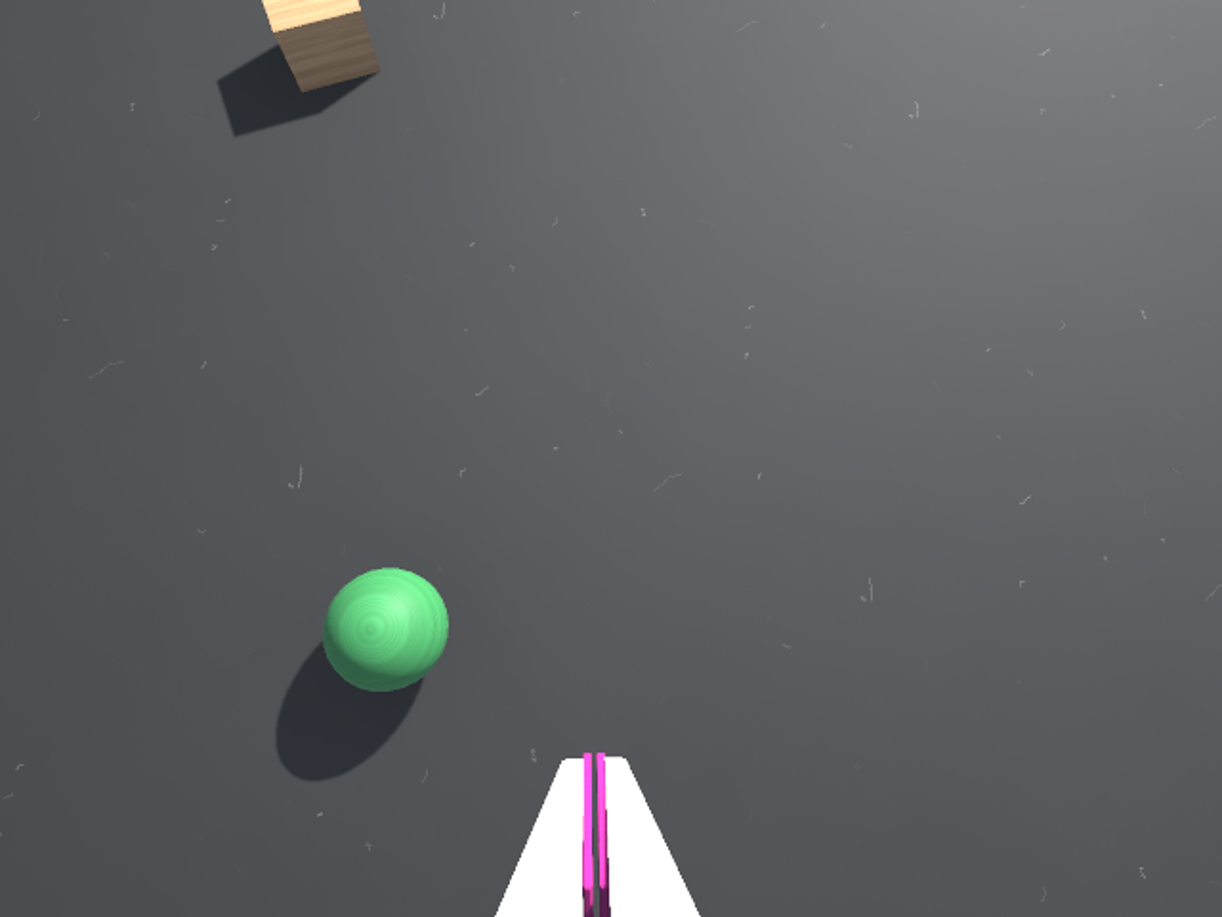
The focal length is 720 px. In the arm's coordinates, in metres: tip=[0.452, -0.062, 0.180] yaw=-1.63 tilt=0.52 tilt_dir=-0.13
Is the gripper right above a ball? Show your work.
Ball: at (384, 629)
Where the gripper would land: (576, 697)
Error right in the picture ≈ -0.060 m
Error up in the picture ≈ 0.025 m
Picture right, in the arm's axes = (cos(yaw), sin(yaw)) = (cos(-1.63), sin(-1.63)) = (-0.059, -0.998)
Picture up, in the arm's axes = (-sin(yaw), cos(yaw)) = (0.998, -0.059)
Move = error right × picture right + error up × picture up = -0.060 × (-0.059, -0.998) + 0.025 × (0.998, -0.059) = (0.028, 0.058) m
New position = tip + move = (0.452, -0.062) + (0.028, 0.058) = (0.480, -0.004) m
Distance to move = √(0.028² + 0.058²) = 0.064 m
Lined up (within 0.02 m)? 0.064 ≥ 0.02, so no
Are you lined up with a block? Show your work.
Block: at (323, 41)
Where the gripper would land: (576, 697)
Error right in the picture ≈ -0.098 m
Error up in the picture ≈ 0.257 m
Picture right, in the arm's axes = (cos(yaw), sin(yaw)) = (cos(-1.63), sin(-1.63)) = (-0.059, -0.998)
Picture up, in the arm's axes = (-sin(yaw), cos(yaw)) = (0.998, -0.059)
Move = error right × picture right + error up × picture up = -0.098 × (-0.059, -0.998) + 0.257 × (0.998, -0.059) = (0.262, 0.083) m
New position = tip + move = (0.452, -0.062) + (0.262, 0.083) = (0.714, 0.021) m
Distance to move = √(0.262² + 0.083²) = 0.275 m
Lined up (within 0.02 m)? 0.275 ≥ 0.02, so no
